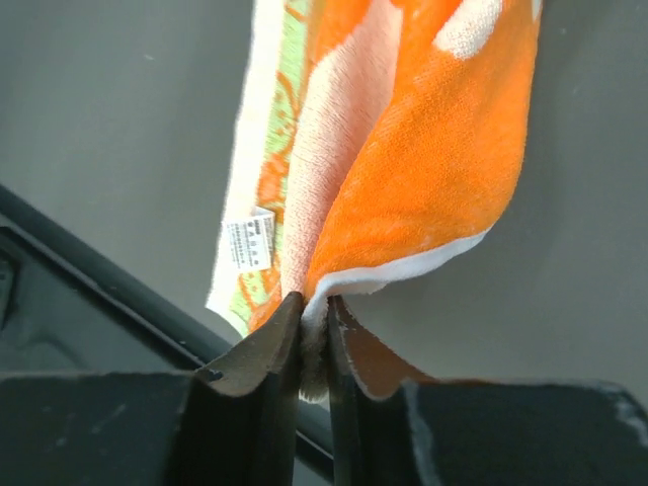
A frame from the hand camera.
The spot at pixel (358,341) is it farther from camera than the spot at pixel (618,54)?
no
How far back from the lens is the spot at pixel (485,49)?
about 15.3 cm
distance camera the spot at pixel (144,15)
about 25.1 cm
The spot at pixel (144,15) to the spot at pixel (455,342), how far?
about 27.3 cm
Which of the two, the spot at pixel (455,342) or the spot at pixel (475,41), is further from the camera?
the spot at pixel (455,342)
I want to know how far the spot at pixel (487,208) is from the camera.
about 15.6 cm
